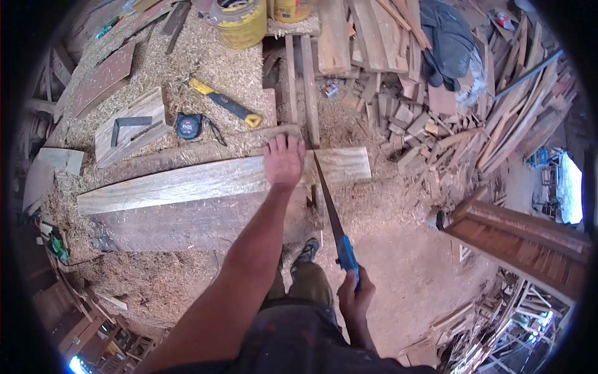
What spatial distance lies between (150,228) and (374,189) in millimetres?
1103

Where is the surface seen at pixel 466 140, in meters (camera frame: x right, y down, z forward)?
(1.146, -0.362, 0.950)

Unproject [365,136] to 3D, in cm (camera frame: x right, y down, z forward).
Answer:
(33.8, -31.1, 100.3)

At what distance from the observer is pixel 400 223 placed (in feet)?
4.544

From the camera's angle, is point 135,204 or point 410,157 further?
point 410,157

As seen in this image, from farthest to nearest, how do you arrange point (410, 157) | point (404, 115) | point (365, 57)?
point (410, 157) → point (404, 115) → point (365, 57)

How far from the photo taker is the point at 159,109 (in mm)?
404

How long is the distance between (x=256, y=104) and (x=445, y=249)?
2077 millimetres

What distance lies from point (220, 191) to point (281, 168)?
0.633ft

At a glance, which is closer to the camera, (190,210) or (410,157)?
(190,210)

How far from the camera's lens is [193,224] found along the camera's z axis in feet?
1.756

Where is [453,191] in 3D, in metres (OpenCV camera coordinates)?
(1.329, -0.002, 1.322)

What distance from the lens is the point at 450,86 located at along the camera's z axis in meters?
0.594

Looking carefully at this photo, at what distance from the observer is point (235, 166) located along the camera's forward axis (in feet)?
1.659

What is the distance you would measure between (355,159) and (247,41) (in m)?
0.497

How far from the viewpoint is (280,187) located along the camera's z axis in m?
0.445

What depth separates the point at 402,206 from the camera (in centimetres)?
119.2

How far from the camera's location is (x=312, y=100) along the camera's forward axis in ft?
1.855

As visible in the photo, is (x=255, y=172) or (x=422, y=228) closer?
(x=255, y=172)

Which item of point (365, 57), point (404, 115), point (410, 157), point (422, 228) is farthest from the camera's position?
point (422, 228)

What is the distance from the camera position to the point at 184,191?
49.0 centimetres

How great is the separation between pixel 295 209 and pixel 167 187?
41.4 cm

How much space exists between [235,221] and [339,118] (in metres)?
0.808
